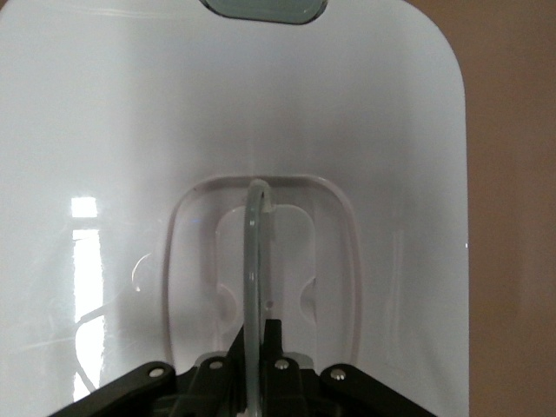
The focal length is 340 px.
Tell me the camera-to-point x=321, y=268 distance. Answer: It's roughly 24.1 centimeters from the lens.
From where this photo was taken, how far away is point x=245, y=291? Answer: Approximately 15.3 centimeters.
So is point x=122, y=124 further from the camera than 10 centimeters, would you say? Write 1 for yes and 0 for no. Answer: 1
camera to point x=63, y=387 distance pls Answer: 19.7 centimeters.
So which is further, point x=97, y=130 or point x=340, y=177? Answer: Point x=340, y=177 is farther.
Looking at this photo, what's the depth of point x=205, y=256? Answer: Approximately 21.9 centimeters.
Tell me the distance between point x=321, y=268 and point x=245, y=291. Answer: Straight line: 9.9 centimeters.
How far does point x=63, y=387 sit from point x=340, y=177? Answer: They're about 21.8 centimeters apart.
